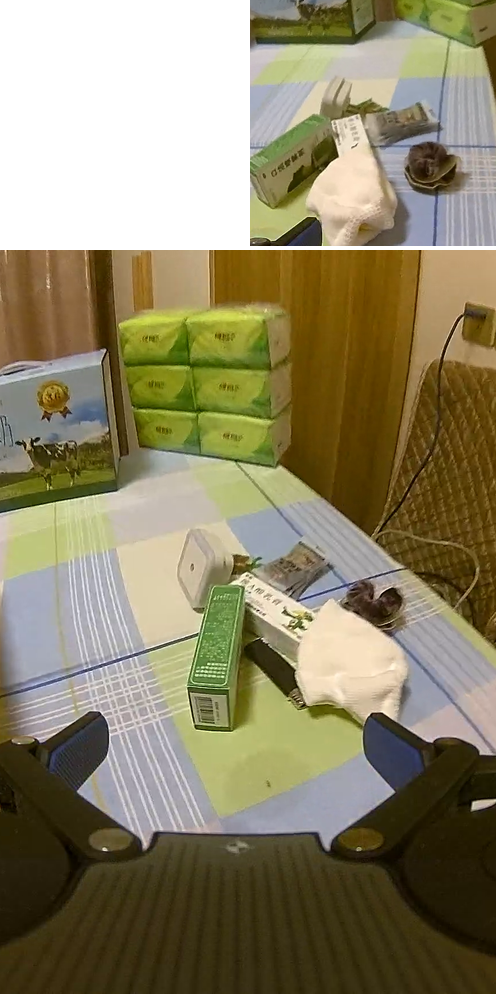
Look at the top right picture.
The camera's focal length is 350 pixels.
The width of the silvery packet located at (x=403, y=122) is 3.9 cm.
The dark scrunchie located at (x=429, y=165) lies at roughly 36.2 cm from the camera.
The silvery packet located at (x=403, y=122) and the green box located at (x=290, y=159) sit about 15.0 cm from each other.
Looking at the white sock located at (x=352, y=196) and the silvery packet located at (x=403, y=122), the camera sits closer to the white sock.
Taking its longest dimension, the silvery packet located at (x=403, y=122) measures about 8.9 cm.
